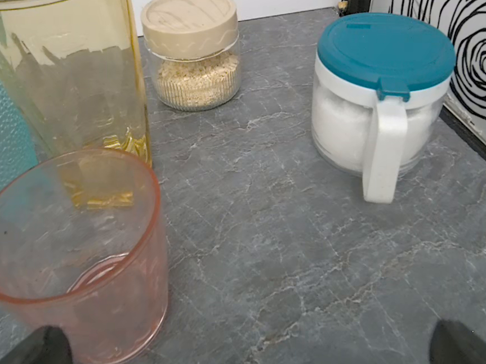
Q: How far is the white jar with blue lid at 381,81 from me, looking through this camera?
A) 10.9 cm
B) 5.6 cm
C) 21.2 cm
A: C) 21.2 cm
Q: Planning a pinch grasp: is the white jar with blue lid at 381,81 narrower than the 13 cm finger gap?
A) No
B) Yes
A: B) Yes
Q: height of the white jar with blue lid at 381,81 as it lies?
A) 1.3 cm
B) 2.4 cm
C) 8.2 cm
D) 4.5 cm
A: C) 8.2 cm
